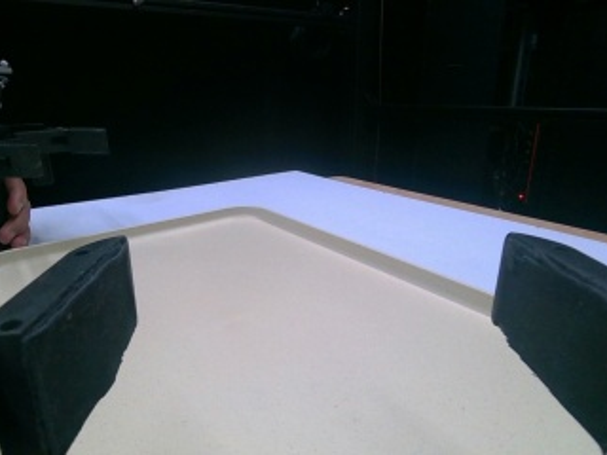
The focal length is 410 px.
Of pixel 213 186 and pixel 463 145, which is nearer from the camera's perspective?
pixel 213 186

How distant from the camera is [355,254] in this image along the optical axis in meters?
0.335

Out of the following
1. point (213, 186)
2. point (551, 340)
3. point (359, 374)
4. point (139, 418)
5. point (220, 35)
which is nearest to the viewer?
point (551, 340)

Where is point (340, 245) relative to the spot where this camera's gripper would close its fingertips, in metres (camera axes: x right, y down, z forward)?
(0.029, 0.009, 0.235)

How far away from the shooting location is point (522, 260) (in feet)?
0.295

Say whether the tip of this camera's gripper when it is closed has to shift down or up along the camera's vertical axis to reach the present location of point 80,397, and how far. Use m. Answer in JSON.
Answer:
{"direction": "down", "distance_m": 0.022}

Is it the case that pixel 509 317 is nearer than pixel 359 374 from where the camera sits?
Yes

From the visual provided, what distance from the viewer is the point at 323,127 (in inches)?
59.04

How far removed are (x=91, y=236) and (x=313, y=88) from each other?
1199mm

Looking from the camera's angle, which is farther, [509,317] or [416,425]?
[416,425]

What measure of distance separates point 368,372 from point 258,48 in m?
1.249

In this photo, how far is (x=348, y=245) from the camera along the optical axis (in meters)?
0.341

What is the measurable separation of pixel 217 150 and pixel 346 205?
0.857 m

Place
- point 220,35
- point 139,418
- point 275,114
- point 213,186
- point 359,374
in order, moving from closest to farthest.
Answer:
point 139,418 < point 359,374 < point 213,186 < point 220,35 < point 275,114

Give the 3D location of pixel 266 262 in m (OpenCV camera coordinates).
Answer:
(-0.030, 0.028, 0.334)

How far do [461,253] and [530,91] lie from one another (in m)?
1.791

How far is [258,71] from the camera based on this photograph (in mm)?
1290

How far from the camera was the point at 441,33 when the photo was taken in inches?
57.97

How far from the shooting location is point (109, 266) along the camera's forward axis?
0.259 feet

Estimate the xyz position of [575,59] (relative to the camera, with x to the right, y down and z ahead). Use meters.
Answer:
(1.074, -0.665, 1.688)

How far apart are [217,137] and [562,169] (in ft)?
4.576

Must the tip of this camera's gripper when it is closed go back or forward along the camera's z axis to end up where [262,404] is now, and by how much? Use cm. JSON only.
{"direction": "forward", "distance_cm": 7.0}

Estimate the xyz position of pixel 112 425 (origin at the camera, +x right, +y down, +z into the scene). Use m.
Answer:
(-0.080, 0.084, 0.168)

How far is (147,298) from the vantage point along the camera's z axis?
274 mm

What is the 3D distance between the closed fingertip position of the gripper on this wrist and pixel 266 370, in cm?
11.6

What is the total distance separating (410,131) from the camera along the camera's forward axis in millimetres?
1523

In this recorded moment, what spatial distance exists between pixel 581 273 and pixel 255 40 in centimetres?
133.3
